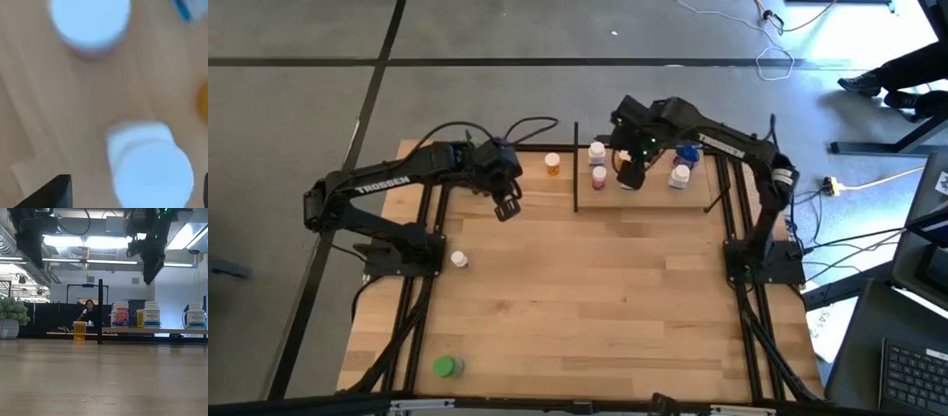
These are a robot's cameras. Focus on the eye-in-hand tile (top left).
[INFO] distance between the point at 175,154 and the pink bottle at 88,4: 0.081 m.
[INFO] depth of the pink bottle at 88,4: 0.165 m.
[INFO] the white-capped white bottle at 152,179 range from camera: 0.161 m.
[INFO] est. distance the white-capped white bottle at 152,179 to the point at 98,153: 0.086 m.
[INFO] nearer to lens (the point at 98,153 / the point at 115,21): The point at 115,21.
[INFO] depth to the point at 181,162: 0.162 m.
